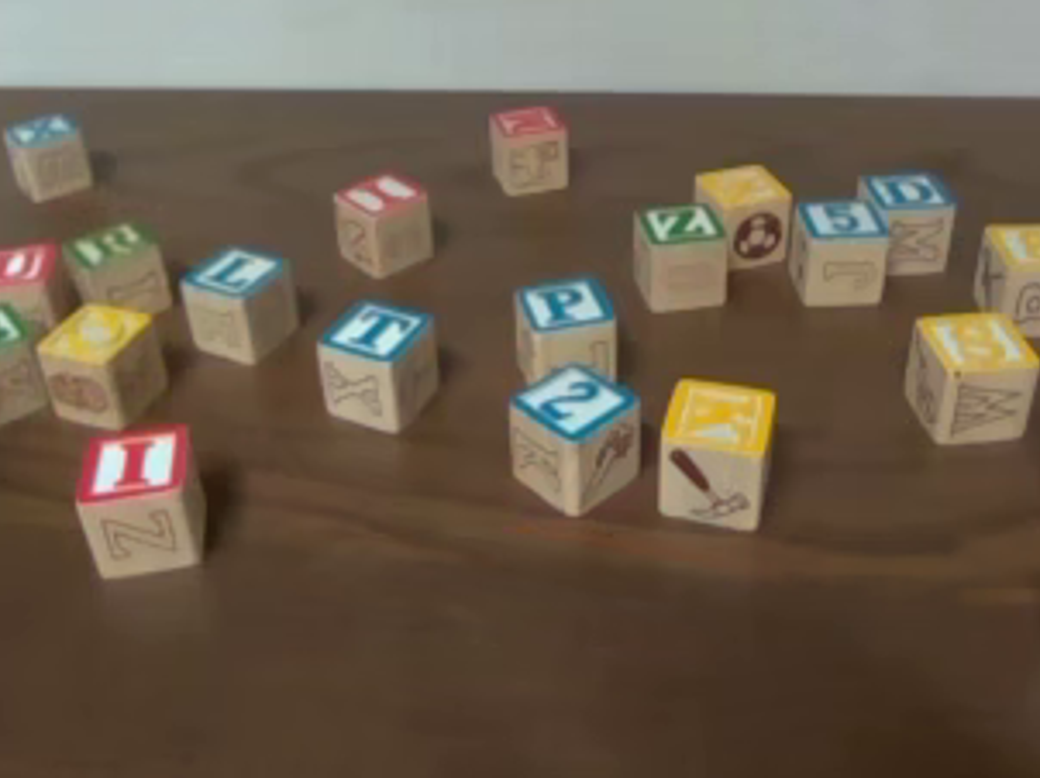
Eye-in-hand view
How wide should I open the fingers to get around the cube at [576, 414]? 39 mm
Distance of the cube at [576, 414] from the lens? 335 mm
